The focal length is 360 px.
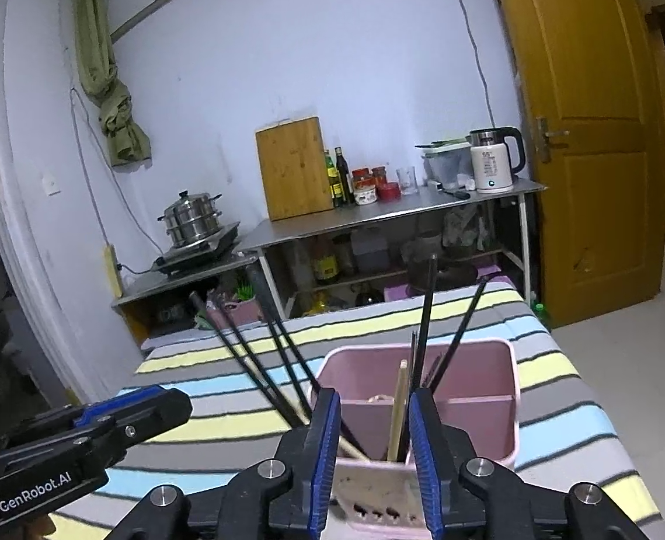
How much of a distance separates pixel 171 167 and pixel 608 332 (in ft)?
7.485

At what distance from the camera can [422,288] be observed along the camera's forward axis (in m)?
1.370

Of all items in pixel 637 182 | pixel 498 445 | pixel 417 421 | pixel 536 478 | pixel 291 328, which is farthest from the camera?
pixel 637 182

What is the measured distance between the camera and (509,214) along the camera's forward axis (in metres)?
1.431

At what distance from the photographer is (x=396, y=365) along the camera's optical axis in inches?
11.13

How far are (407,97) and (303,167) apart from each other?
576 mm

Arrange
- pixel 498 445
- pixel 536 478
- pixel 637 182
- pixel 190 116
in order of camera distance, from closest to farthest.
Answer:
pixel 498 445 < pixel 536 478 < pixel 637 182 < pixel 190 116

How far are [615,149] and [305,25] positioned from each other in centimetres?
150.3

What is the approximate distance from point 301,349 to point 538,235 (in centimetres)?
123.9

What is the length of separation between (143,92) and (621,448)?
2134 millimetres

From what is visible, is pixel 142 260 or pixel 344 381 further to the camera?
pixel 142 260

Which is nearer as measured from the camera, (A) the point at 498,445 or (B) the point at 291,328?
(A) the point at 498,445

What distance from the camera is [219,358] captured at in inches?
24.75

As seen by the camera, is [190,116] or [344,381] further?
[190,116]

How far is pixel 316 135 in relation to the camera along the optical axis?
1539mm

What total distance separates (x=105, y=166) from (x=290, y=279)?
1.107m

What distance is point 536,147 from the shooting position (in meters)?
1.188

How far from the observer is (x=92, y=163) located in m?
1.364

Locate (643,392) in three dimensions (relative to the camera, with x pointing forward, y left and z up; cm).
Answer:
(91.9, -116.7, -43.4)

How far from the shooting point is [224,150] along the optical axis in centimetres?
164.1

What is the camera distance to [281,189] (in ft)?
5.389

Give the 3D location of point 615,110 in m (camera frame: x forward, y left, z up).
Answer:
(1.087, -1.183, 0.749)

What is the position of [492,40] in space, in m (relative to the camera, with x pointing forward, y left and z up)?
(1.354, -0.721, 1.140)
